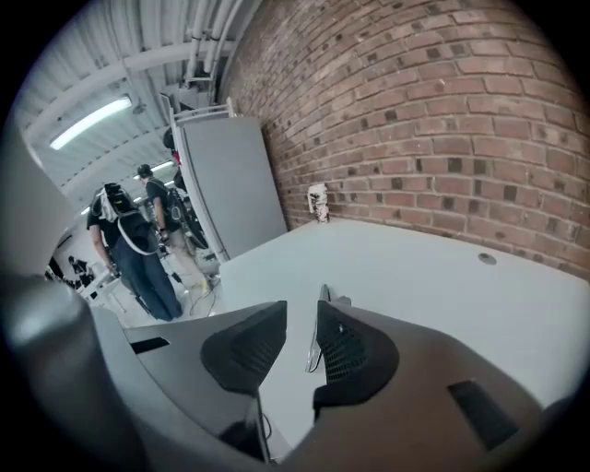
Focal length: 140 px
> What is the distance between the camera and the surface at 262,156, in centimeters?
Approx. 84.9 centimeters.
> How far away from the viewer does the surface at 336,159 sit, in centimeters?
Approx. 56.0 centimeters.
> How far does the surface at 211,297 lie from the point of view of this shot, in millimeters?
Approx. 1431 millimeters.
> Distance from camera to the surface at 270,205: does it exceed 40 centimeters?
Yes.
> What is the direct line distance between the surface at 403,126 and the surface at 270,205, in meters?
Approx. 0.850 meters.
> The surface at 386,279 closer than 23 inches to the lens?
Yes.
